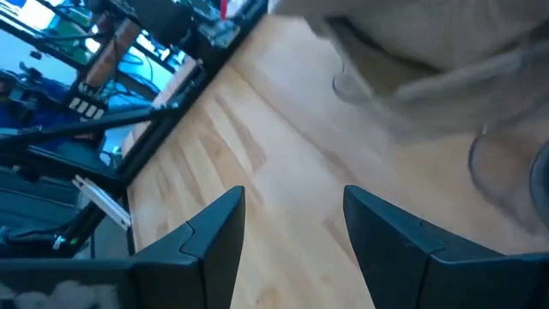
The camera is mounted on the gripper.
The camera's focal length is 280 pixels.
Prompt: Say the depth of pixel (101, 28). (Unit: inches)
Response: 55.9 in.

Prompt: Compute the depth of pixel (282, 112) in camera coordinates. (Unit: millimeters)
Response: 419 mm.

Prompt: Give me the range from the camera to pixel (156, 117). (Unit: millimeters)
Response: 583 mm.

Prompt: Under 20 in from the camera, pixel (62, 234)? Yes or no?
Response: No.

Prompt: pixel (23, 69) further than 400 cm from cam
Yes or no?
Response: No.

